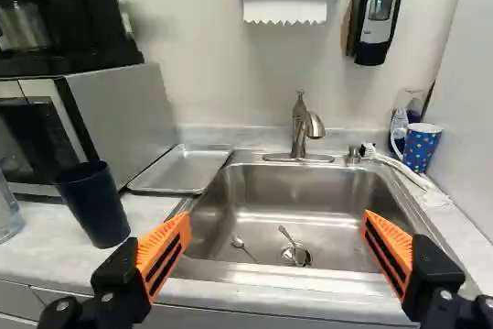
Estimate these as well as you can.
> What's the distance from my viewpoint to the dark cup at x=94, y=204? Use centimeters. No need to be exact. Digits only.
40
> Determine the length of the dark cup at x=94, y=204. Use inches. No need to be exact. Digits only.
7
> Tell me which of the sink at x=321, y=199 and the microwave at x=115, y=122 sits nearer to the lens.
microwave
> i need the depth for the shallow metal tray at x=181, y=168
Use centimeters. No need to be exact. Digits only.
74
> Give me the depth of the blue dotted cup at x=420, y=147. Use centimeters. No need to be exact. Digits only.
65
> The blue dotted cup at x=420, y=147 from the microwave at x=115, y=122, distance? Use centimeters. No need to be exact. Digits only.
85
